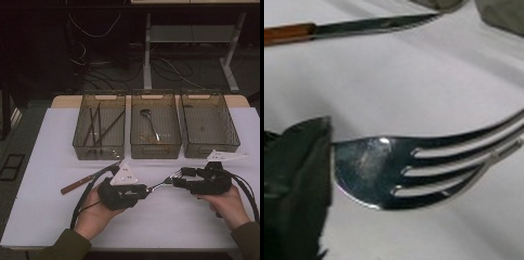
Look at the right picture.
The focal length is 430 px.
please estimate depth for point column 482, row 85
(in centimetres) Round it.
Depth: 22 centimetres.
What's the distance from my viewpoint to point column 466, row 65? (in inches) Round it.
It's roughly 9 inches from the lens.
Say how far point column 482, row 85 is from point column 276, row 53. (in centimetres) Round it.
Around 19 centimetres, point to point.
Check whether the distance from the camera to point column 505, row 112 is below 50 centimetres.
yes
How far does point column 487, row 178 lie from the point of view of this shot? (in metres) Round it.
Roughly 0.18 metres.
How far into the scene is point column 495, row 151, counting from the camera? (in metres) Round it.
0.19 metres from the camera.
